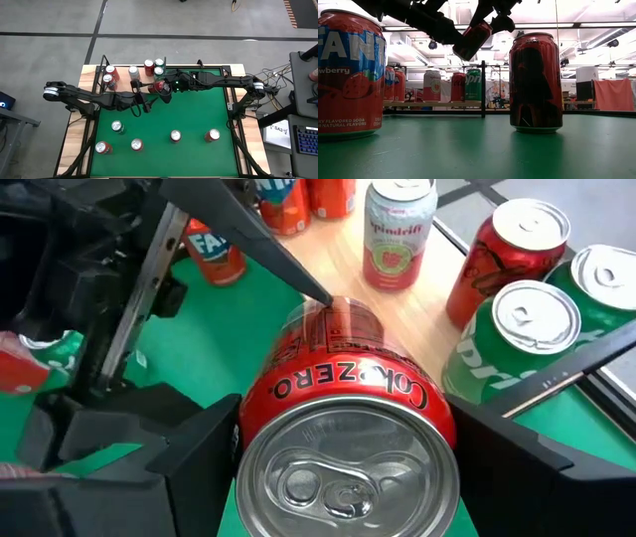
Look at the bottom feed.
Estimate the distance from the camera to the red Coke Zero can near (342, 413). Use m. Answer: 0.073 m
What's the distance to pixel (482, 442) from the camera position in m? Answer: 0.081 m
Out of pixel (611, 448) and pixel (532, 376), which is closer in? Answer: pixel (532, 376)
